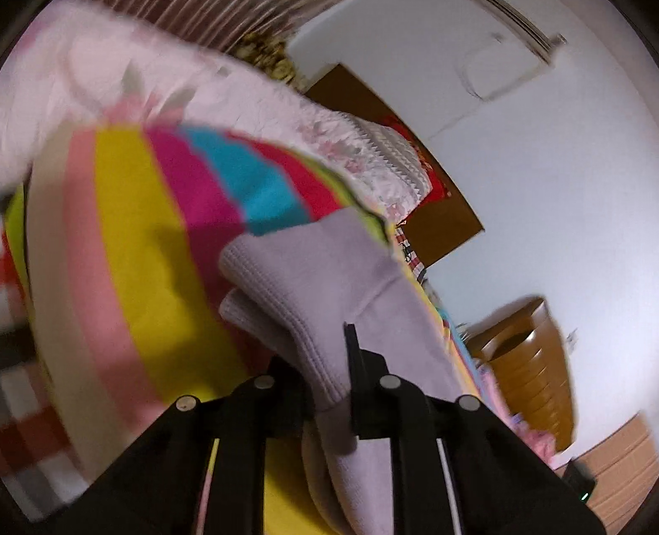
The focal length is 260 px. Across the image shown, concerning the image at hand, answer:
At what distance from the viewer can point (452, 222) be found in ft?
4.70

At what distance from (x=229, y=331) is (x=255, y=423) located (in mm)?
62

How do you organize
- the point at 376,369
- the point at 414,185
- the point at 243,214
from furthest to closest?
the point at 414,185
the point at 243,214
the point at 376,369

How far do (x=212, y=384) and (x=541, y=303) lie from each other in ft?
5.99

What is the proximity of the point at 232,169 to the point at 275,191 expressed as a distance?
0.04 m

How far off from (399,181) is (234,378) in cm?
111.7

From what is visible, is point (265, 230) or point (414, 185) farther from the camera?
point (414, 185)

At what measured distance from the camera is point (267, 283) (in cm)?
9.3

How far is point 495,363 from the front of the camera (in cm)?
133.0

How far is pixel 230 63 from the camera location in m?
0.58

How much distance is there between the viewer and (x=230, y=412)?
0.06 m

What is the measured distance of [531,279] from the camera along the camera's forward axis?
51.50 inches

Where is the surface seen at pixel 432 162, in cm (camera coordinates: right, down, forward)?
(61.9, -63.6, 139.3)

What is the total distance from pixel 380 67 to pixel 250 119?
5.041ft

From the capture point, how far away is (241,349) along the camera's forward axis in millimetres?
113

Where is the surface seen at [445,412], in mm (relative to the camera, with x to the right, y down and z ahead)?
(37, 46, 67)

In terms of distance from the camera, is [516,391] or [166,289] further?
[516,391]

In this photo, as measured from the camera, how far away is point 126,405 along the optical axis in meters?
0.06

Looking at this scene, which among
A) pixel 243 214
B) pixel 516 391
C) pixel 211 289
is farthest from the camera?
pixel 516 391

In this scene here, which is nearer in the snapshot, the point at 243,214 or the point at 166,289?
the point at 166,289

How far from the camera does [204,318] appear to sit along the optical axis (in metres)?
0.11

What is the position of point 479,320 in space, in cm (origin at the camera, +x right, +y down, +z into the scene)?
(100.3, 35.0, 150.8)

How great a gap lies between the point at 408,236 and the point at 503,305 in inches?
31.76
